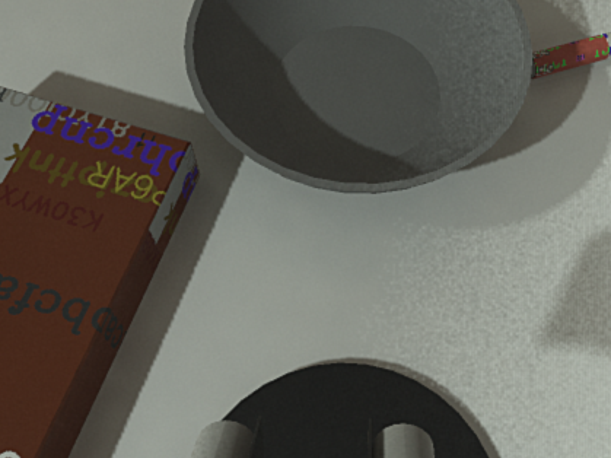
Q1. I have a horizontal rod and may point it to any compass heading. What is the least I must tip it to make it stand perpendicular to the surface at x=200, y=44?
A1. Approximately 26 deg

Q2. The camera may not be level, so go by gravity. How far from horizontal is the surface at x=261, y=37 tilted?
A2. Approximately 42 deg

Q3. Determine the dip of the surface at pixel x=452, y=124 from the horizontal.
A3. Approximately 40 deg

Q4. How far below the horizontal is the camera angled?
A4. Approximately 64 deg

